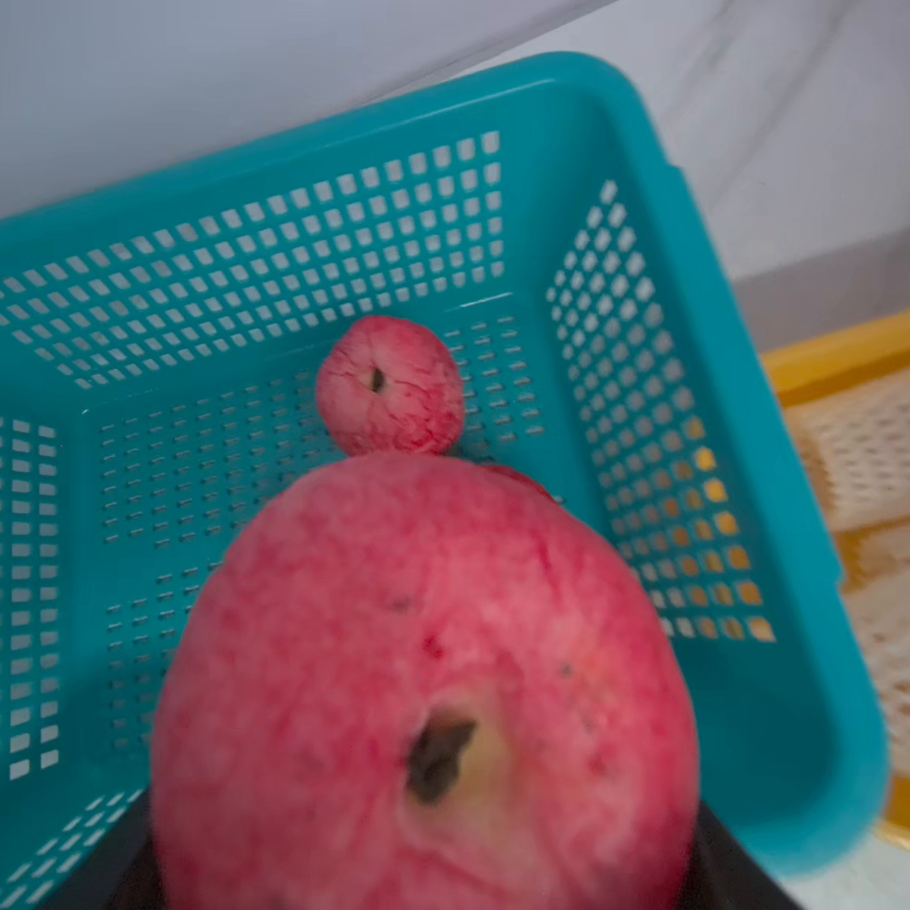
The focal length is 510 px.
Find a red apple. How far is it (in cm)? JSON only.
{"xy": [371, 600], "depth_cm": 5.9}
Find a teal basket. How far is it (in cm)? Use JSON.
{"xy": [62, 417], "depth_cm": 29.7}
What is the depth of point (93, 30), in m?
0.274
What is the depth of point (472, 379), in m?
0.284
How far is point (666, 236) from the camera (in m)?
0.175
